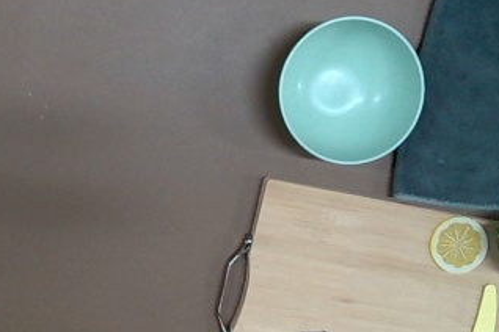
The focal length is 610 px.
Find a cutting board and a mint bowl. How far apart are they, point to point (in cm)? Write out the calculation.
Cutting board: at (341, 265), depth ≈ 60.0 cm
Mint bowl: at (352, 74), depth ≈ 57.9 cm
Difference across the image ≈ 18.8 cm
Depth difference = 60.0 − 57.9 = 2.1 cm
Total distance = √(difference across the image² + depth difference²) = √(18.8² + 2.1²) = 18.9 cm
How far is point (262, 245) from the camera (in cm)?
59.4
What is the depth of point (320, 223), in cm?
59.5
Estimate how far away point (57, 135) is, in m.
0.585
